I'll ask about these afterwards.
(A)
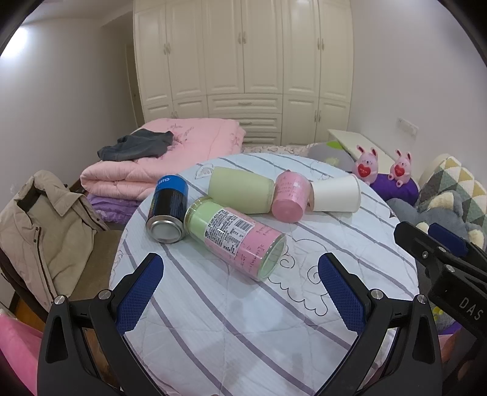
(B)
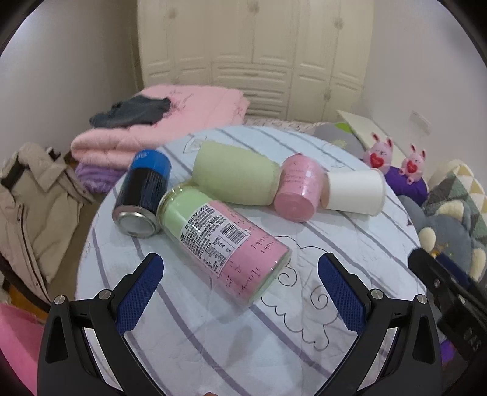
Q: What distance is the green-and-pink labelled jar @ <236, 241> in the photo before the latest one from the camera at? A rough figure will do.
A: From the lens, the green-and-pink labelled jar @ <236, 241> in the photo before the latest one is about 21 cm away.
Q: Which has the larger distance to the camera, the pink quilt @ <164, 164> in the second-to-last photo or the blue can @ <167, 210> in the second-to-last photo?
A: Of the pink quilt @ <164, 164> in the second-to-last photo and the blue can @ <167, 210> in the second-to-last photo, the camera is farther from the pink quilt.
